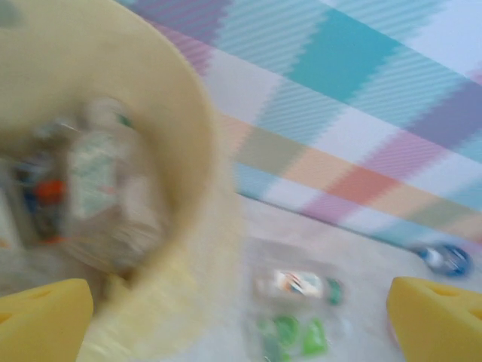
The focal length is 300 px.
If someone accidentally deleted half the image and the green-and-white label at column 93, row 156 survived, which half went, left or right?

Right

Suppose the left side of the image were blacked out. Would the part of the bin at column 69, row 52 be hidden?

Yes

